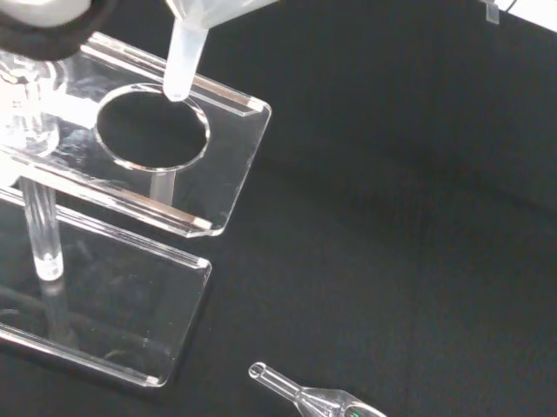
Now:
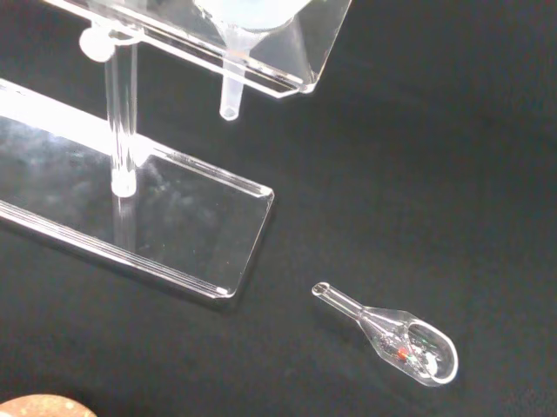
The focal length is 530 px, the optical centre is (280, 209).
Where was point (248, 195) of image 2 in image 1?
[185, 268]
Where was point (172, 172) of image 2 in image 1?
[104, 247]
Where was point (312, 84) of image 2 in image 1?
[221, 229]
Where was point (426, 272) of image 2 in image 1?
[365, 342]
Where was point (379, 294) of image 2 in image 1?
[317, 370]
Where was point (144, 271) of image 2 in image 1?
[69, 360]
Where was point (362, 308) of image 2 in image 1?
[299, 390]
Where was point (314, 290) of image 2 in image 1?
[251, 372]
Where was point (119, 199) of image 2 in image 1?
[45, 282]
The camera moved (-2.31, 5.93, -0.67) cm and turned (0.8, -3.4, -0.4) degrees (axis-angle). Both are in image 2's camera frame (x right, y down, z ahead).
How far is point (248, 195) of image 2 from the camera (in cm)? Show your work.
Match in image 1: (185, 268)
Lens distortion: small
Without the rotation = (185, 268) rotated by (-0.8, 3.4, 0.4) degrees = (217, 274)
Parallax in y = 274 - 195 = 79 px
Pixels from centre = 274 - 209 = 65 px
Depth = (focal length * move down - pixels from centre * move ahead) / parallax = (530 * 5.93 - 65 * (-0.67)) / 79 = (3142.9 - (-43.55)) / 79 = 3186.45 / 79 = 40.3 cm
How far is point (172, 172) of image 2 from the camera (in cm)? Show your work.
Match in image 1: (104, 247)
Lens distortion: small
Without the rotation = (104, 247) rotated by (-0.8, 3.4, 0.4) degrees = (138, 253)
Parallax in y = 253 - 172 = 81 px
Pixels from centre = 253 - 209 = 44 px
Depth = (focal length * move down - pixels from centre * move ahead) / parallax = (530 * 5.93 - 44 * (-0.67)) / 81 = (3142.9 - (-29.48)) / 81 = 3172.38 / 81 = 39.2 cm
